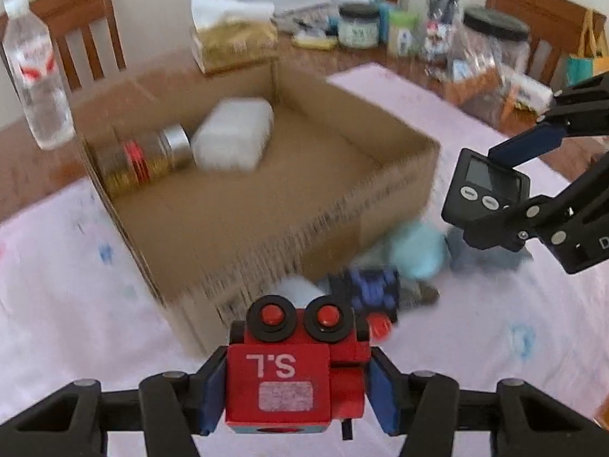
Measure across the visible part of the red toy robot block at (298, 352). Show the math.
Real size ≈ 4.3 cm
Opposite edges: (294, 432), (301, 309)
Size in the image = sqrt((301 - 294)^2 + (432 - 309)^2) = 123 px
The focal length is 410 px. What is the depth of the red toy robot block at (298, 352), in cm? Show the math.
Distance from the camera = focal length * real size / size in the image = 410 * 4.3 / 123 = 14.3 cm
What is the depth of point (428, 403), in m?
0.085
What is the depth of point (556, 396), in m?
0.251
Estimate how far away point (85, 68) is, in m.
1.054
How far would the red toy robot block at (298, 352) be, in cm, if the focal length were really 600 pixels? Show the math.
Distance from the camera = focal length * real size / size in the image = 600 * 4.3 / 123 = 21.0 cm
